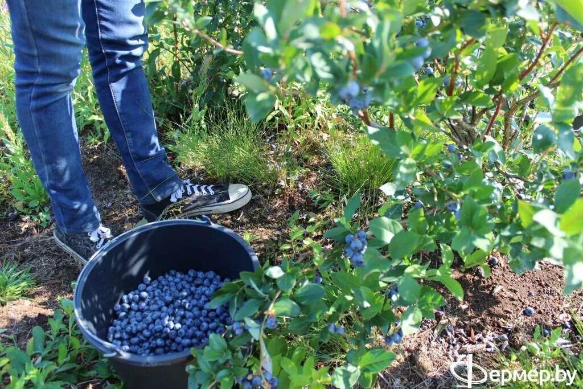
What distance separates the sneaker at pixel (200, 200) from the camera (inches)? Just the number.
59.5
